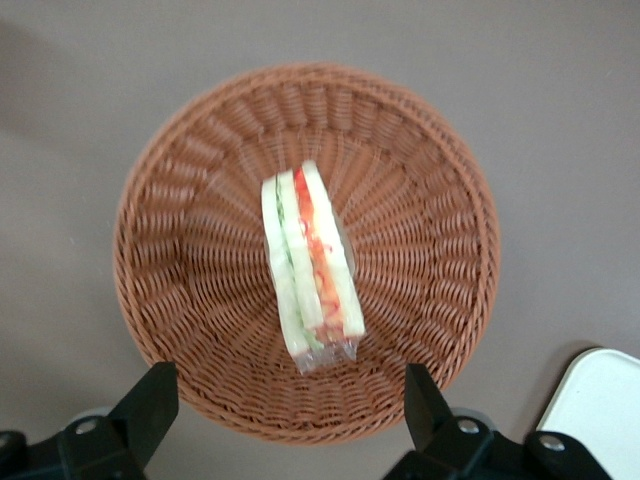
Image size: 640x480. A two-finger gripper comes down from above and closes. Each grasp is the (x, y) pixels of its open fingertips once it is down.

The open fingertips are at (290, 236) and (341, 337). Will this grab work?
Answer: No

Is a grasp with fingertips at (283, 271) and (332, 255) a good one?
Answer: No

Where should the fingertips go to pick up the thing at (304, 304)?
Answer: [[256, 277], [360, 249]]

